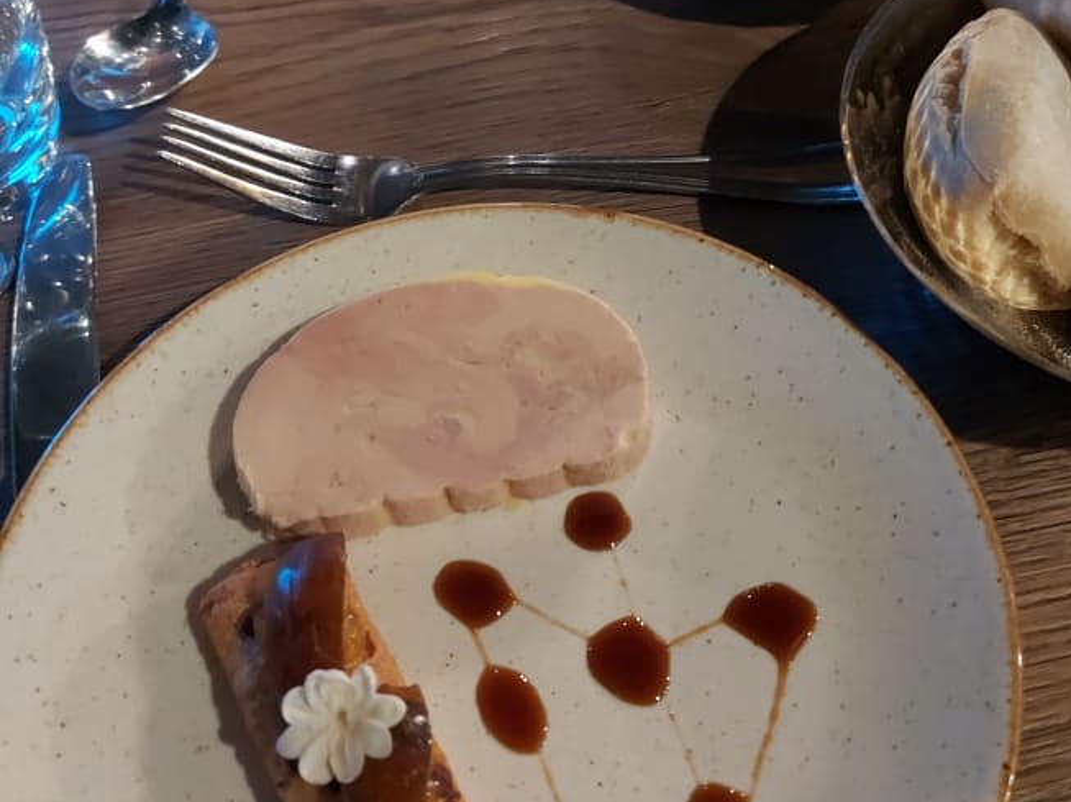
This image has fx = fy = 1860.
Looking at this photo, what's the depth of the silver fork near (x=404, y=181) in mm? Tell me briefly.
581 mm from the camera.
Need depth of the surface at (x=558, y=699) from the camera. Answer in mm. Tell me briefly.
Roughly 488 mm.
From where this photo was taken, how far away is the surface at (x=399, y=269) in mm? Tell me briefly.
Maybe 548 mm.
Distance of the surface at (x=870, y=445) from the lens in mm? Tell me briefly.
It's about 518 mm away.
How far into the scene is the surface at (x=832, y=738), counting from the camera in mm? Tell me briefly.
The depth is 482 mm.
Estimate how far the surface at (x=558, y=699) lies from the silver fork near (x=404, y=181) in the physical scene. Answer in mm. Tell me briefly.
Close to 178 mm.
